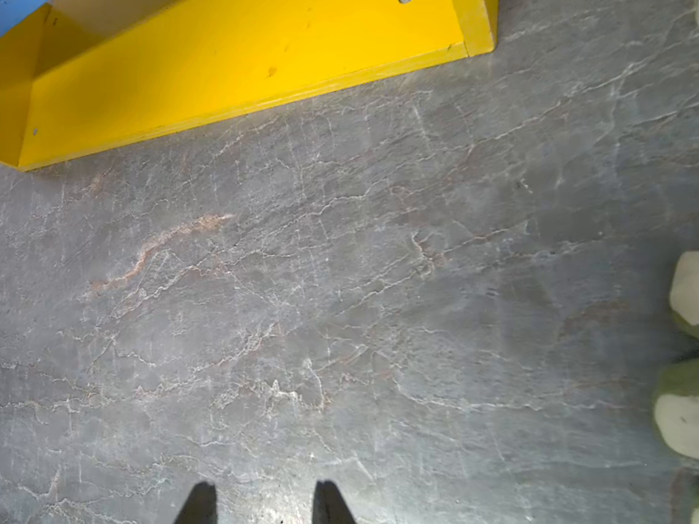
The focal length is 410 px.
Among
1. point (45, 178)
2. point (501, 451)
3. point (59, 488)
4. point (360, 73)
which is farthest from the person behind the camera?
point (45, 178)

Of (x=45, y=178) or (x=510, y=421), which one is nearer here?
(x=510, y=421)

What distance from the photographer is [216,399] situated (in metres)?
0.257

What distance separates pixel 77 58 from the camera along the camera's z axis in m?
0.389

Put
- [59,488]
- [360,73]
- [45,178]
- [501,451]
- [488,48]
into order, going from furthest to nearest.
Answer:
[45,178]
[59,488]
[360,73]
[488,48]
[501,451]

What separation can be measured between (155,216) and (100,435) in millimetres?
173

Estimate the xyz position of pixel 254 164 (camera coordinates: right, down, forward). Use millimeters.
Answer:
(-66, -63, 278)

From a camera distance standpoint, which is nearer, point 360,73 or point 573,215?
point 573,215

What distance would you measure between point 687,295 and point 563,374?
4.7cm

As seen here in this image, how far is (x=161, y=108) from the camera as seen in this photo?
0.319m

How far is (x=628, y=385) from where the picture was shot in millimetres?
182

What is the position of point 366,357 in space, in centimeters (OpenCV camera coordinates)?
(0.7, 4.7, 22.3)

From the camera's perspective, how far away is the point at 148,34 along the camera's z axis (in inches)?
13.41

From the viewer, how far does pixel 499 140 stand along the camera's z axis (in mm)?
217

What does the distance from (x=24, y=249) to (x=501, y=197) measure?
474mm

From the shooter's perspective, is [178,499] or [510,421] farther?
[178,499]

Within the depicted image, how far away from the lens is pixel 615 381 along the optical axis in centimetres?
18.4

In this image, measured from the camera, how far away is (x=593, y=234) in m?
0.196

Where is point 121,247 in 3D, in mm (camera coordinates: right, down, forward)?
(-198, -12, 326)

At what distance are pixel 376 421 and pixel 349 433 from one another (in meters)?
0.016

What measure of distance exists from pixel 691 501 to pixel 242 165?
26.3 centimetres

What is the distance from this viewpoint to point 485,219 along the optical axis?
8.39 inches

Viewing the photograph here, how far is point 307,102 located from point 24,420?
0.388 m
